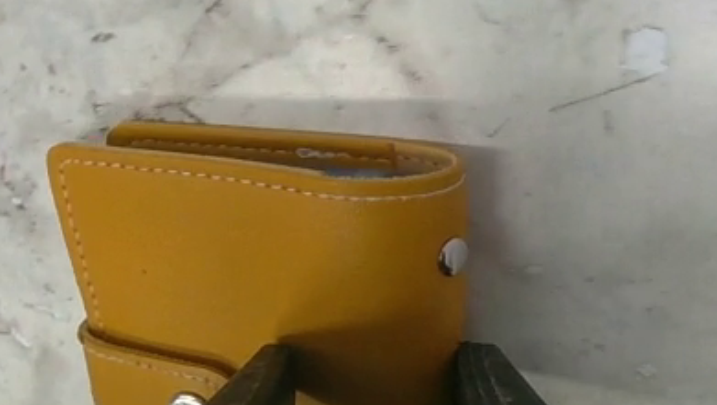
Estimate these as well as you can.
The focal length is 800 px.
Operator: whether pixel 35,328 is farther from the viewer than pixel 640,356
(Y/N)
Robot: Y
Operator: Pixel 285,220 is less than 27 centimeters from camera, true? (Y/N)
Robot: Y
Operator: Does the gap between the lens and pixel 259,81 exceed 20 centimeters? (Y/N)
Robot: N
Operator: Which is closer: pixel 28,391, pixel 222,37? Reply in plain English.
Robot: Pixel 222,37 sits closer.
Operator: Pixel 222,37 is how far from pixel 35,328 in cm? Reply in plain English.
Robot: That's roughly 9.7 centimeters.
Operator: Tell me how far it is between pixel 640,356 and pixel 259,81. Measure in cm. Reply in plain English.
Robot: Around 8.5 centimeters, point to point.
